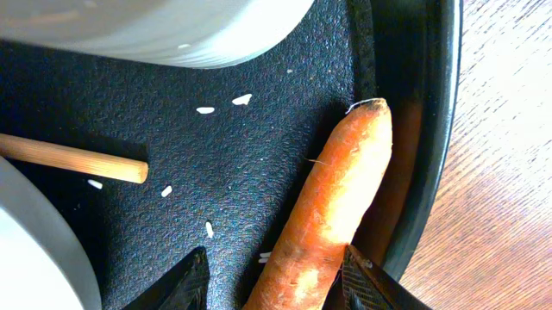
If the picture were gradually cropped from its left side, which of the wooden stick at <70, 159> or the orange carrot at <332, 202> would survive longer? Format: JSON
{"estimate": "the orange carrot"}
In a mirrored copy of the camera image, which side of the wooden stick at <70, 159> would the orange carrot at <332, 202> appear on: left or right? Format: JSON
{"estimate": "left"}
